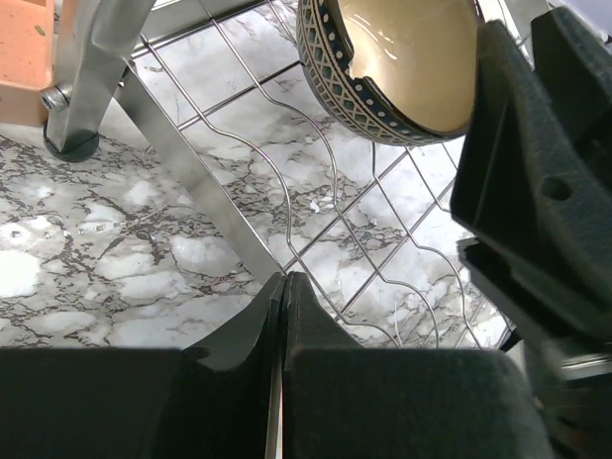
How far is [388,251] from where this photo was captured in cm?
30.1

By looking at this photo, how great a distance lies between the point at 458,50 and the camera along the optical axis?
210mm

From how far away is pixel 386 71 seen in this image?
211 mm

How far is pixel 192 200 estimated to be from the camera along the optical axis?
220 millimetres

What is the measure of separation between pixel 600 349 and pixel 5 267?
8.75 inches

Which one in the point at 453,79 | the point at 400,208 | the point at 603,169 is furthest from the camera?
the point at 400,208

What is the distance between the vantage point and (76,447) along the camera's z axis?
0.093 ft

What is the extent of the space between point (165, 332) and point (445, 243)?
0.797ft

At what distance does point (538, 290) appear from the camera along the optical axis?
0.398 feet

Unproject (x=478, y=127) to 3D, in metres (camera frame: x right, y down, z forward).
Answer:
(0.073, -0.043, 0.164)

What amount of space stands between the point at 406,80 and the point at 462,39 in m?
0.04

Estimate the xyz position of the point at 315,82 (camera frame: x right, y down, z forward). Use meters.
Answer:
(0.004, -0.070, 0.184)

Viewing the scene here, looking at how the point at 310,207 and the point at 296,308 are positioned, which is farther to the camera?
the point at 310,207

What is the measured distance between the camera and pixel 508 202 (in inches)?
5.93

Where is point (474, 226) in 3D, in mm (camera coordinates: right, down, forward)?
(68, -1, 156)

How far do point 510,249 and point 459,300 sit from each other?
22.7cm

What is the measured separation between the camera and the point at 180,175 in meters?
0.20

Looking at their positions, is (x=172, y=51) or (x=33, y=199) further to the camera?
(x=172, y=51)

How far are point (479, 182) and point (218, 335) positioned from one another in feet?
0.43

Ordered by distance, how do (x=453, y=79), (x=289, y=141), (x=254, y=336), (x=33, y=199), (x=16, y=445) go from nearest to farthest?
(x=16, y=445) < (x=254, y=336) < (x=33, y=199) < (x=453, y=79) < (x=289, y=141)

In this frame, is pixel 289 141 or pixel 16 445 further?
pixel 289 141

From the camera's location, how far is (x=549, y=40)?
0.15 meters

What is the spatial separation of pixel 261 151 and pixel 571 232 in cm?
18.0
